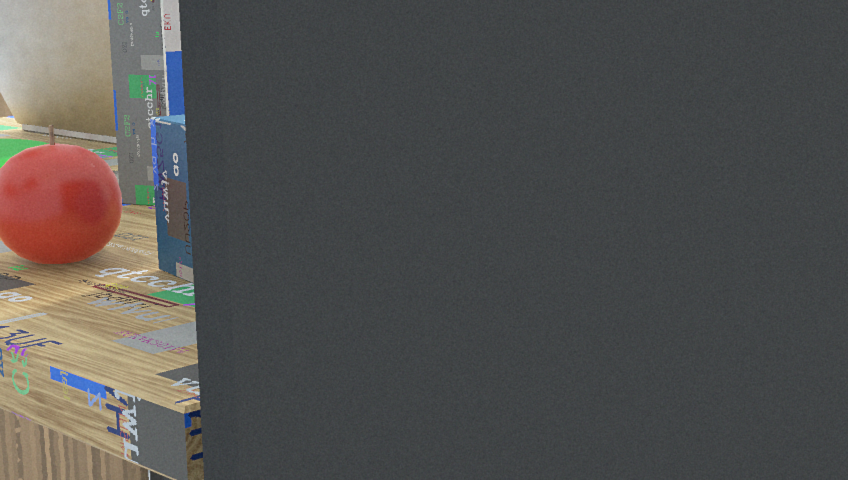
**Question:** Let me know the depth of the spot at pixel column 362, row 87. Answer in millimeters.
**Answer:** 500mm.

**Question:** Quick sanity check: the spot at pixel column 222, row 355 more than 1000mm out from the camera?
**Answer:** No.

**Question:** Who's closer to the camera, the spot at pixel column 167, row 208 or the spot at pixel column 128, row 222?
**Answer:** The spot at pixel column 167, row 208.

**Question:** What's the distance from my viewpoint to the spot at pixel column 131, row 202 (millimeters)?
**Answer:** 933mm.

